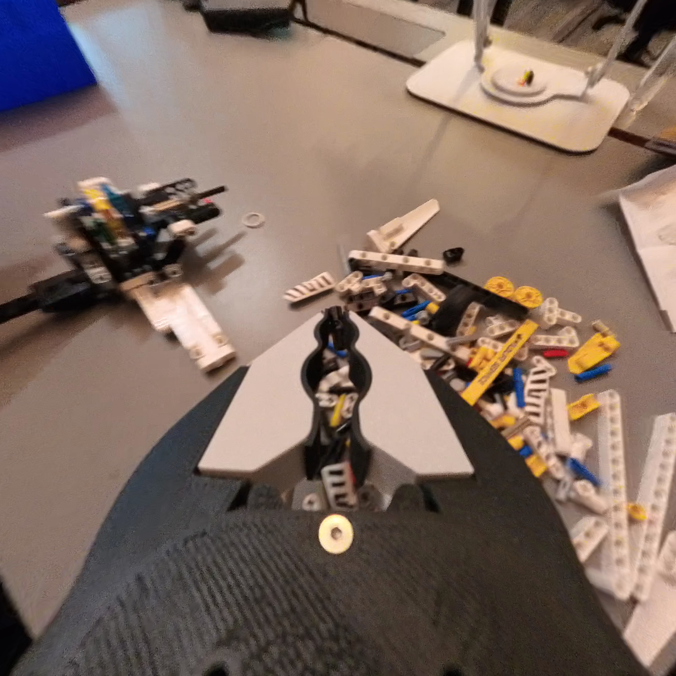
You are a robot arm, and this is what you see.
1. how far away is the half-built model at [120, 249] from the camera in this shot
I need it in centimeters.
20.2 cm
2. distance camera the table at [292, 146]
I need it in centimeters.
29.9 cm
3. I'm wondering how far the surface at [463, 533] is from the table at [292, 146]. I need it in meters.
0.350 m
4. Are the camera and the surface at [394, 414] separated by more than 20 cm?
No
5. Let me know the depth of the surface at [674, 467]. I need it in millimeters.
162 mm
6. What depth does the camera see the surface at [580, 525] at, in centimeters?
14.9 cm
